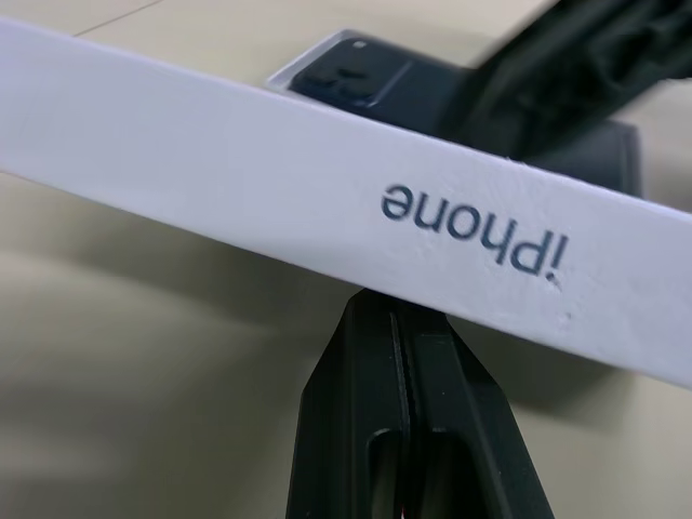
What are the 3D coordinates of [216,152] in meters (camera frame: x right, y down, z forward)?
(-0.020, -0.017, 0.066)

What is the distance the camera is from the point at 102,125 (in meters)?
0.067

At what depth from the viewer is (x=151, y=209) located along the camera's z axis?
2.71 inches

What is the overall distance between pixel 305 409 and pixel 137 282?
0.080 m

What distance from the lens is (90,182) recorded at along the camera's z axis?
6.9 centimetres

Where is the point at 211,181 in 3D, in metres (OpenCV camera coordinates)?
(-0.021, -0.013, 0.067)

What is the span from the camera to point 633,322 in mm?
62

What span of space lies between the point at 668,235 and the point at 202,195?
0.229ft

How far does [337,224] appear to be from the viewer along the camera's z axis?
66 mm

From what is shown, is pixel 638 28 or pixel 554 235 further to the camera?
pixel 638 28

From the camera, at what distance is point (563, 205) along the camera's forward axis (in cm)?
6.2

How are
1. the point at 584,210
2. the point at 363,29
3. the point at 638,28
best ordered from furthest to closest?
the point at 363,29
the point at 638,28
the point at 584,210

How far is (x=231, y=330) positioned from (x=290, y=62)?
17.1 cm

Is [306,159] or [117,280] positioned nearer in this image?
[306,159]

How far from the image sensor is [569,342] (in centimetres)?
6.4

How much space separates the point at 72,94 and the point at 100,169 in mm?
13

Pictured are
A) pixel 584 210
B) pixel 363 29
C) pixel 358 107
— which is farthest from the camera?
pixel 363 29

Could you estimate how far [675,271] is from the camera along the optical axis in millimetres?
61

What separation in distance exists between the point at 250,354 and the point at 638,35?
12.1cm

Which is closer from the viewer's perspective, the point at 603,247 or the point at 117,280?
the point at 603,247

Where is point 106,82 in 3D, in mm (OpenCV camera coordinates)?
(-38, -28, 67)

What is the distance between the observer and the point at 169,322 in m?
0.114
